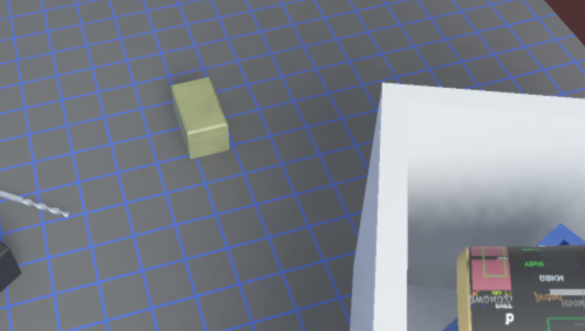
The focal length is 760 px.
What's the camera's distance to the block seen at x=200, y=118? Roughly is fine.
0.55 m

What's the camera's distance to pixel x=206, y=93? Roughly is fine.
0.57 m

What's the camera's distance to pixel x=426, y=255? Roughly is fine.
0.47 m

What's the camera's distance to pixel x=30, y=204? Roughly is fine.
0.53 m

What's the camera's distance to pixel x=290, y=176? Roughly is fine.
0.56 m

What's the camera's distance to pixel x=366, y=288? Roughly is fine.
0.36 m

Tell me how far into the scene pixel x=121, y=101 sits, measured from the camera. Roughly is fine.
0.60 m

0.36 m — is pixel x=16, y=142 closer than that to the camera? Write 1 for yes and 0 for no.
0

